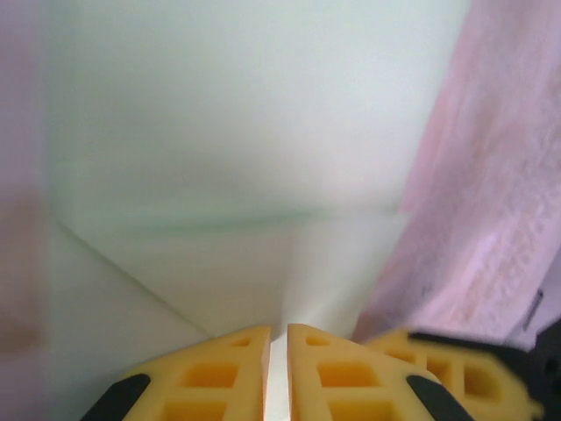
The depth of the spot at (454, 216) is 15cm.
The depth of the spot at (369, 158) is 9cm.
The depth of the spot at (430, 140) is 11cm.
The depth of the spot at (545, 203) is 29cm.
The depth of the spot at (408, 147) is 11cm.
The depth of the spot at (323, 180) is 8cm.
